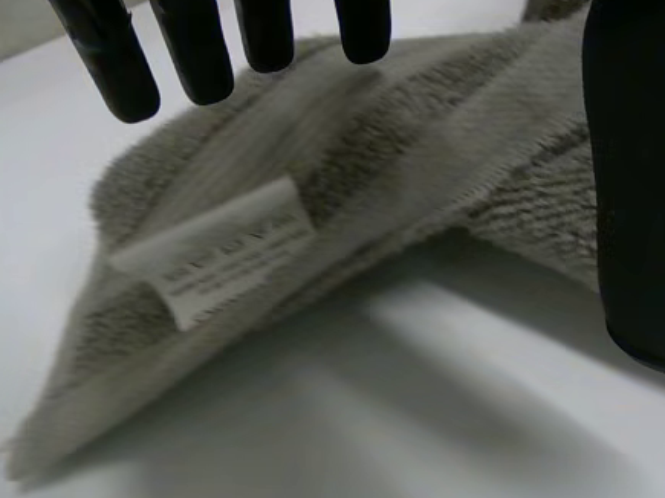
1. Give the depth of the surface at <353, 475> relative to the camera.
196 millimetres
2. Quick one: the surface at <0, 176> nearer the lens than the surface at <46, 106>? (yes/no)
Yes
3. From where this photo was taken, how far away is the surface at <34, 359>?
252 millimetres
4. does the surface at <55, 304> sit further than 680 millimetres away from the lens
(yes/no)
No
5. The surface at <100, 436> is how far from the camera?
223 millimetres
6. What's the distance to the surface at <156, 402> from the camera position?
229 millimetres
